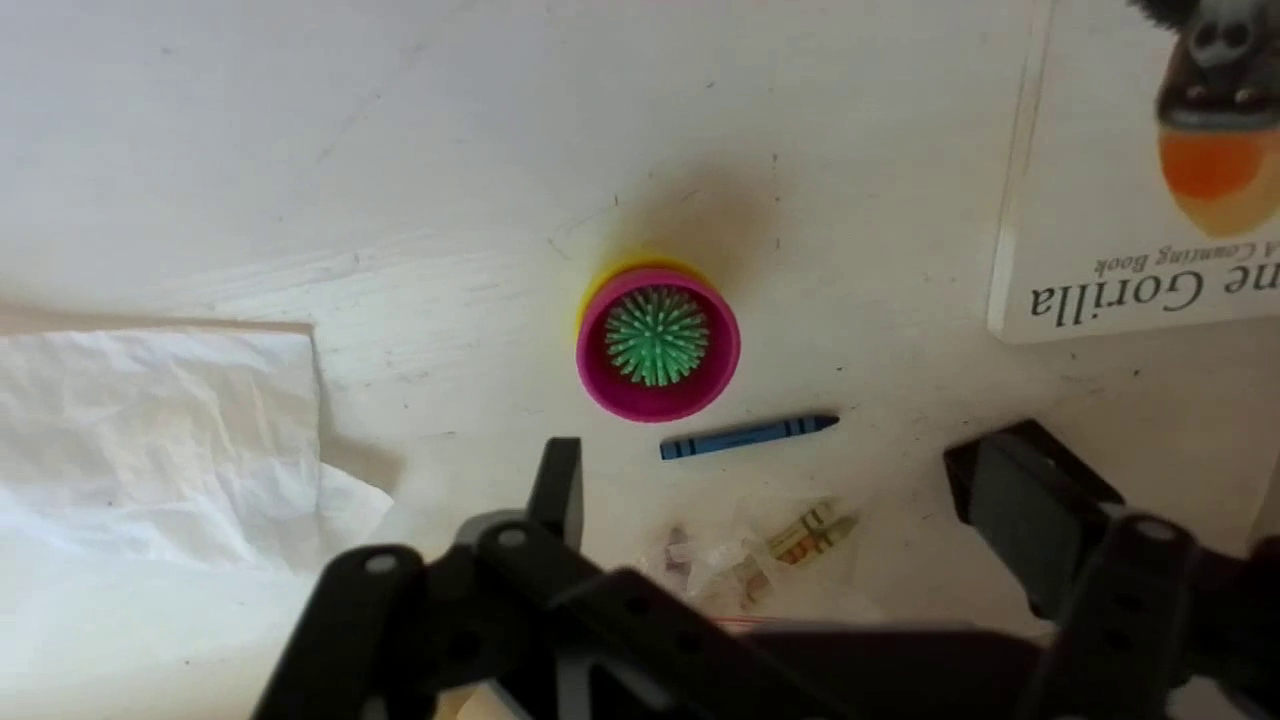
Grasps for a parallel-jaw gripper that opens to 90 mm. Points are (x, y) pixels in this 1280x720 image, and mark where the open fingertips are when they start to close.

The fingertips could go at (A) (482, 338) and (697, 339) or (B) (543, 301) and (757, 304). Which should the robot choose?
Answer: B

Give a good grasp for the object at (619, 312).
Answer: [[550, 347], [750, 291]]

